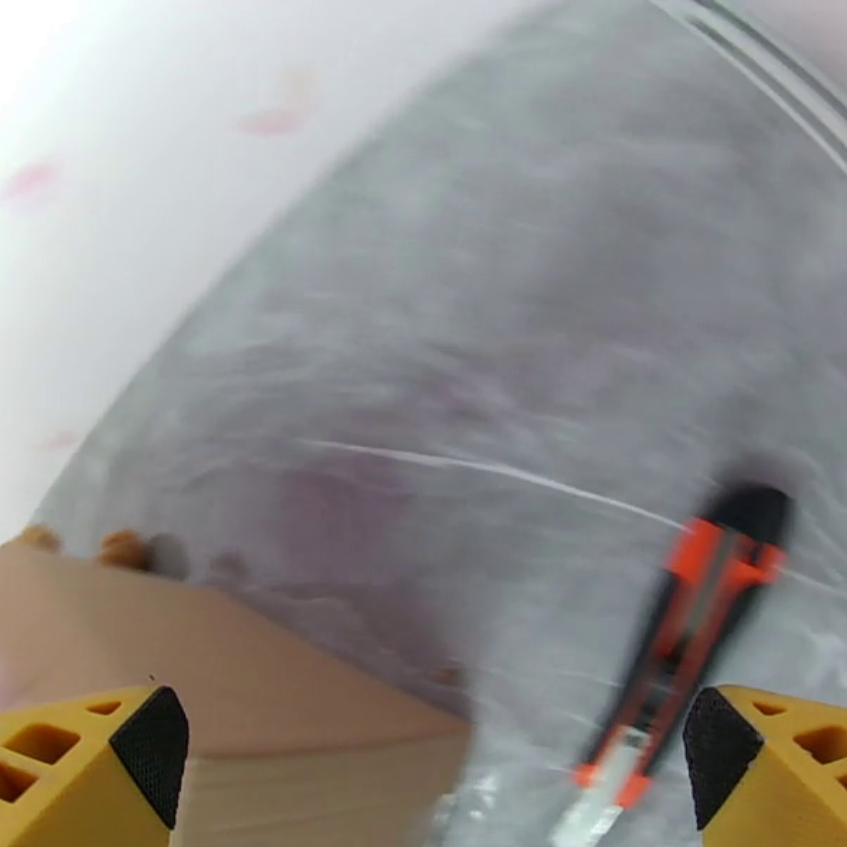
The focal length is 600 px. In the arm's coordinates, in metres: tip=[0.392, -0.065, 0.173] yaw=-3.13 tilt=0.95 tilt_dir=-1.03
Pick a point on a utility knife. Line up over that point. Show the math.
Utility knife: pixel (702, 621)
Going straight down, the gripper lands at: (665, 651)
Gap right in the image ~ 0.015 m
Gap up in the image ~ 0.011 m
Image right, in the arm's axes = (cos(yaw), sin(yaw)) = (cos(-3.13), sin(-3.13)) = (-1.000, -0.012)
Image up, in the arm's axes = (-sin(yaw), cos(yaw)) = (0.012, -1.000)
Move = gap right * image right + gap up * image up = 0.015 * (-1.000, -0.012) + 0.011 * (0.012, -1.000) = (-0.015, -0.011) m
Target = tip + move = (0.392, -0.065) + (-0.015, -0.011) = (0.377, -0.076) m
Distance to move = sqrt((-0.015)**2 + (-0.011)**2) = 0.019 m
Already lined up (within 0.02 m)? 0.019 < 0.02, so yes
